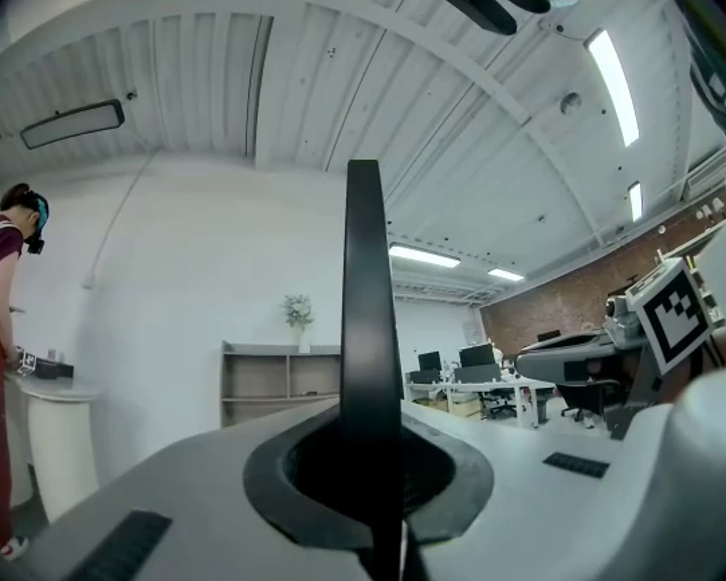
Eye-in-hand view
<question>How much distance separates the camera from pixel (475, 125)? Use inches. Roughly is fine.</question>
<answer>58 inches.</answer>
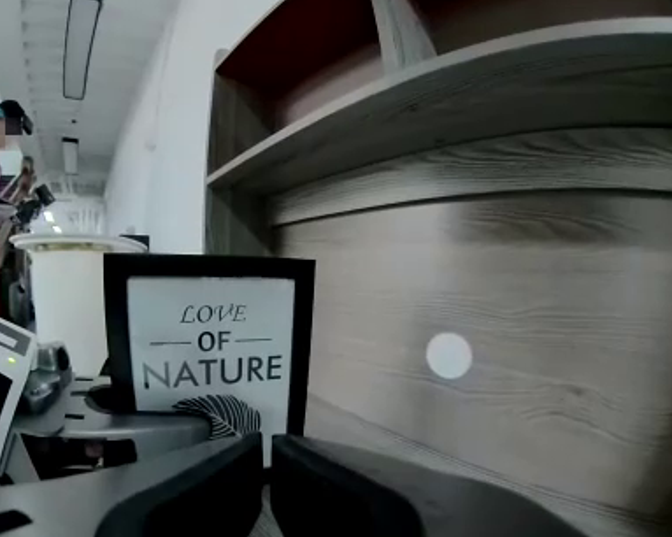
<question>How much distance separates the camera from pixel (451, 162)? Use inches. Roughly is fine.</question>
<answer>11 inches.</answer>
